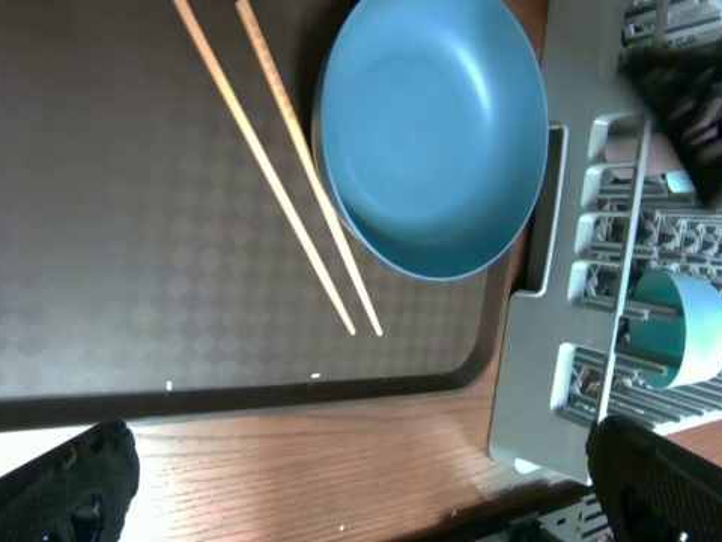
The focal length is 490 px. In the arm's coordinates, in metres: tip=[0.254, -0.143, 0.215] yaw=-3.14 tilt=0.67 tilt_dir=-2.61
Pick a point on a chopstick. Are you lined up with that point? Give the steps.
Chopstick: pixel (223, 82)
Spot straight below the gripper: (136, 285)
Gap right in the picture ~ 0.052 m
Gap up in the picture ~ 0.119 m
Picture right, in the arm's axes = (cos(yaw), sin(yaw)) = (cos(-3.14), sin(-3.14)) = (-1.000, -0.002)
Picture up, in the arm's axes = (-sin(yaw), cos(yaw)) = (0.002, -1.000)
Move = gap right * picture right + gap up * picture up = 0.052 * (-1.000, -0.002) + 0.119 * (0.002, -1.000) = (-0.052, -0.119) m
New position = tip + move = (0.254, -0.143) + (-0.052, -0.119) = (0.202, -0.262) m
Distance to move = sqrt((-0.052)**2 + (-0.119)**2) = 0.130 m
Lined up (within 0.02 m)? 0.130 >= 0.02, so no
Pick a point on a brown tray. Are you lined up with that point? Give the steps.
Brown tray: pixel (95, 276)
Spot straight below the gripper: (136, 285)
Gap right in the picture ~ -0.021 m
Gap up in the picture ~ 0.007 m
Picture right, in the arm's axes = (cos(yaw), sin(yaw)) = (cos(-3.14), sin(-3.14)) = (-1.000, -0.002)
Picture up, in the arm's axes = (-sin(yaw), cos(yaw)) = (0.002, -1.000)
Move = gap right * picture right + gap up * picture up = -0.021 * (-1.000, -0.002) + 0.007 * (0.002, -1.000) = (0.021, -0.007) m
New position = tip + move = (0.254, -0.143) + (0.021, -0.007) = (0.275, -0.150) m
Distance to move = sqrt(0.021**2 + (-0.007)**2) = 0.022 m
Lined up (within 0.02 m)? 0.022 >= 0.02, so no
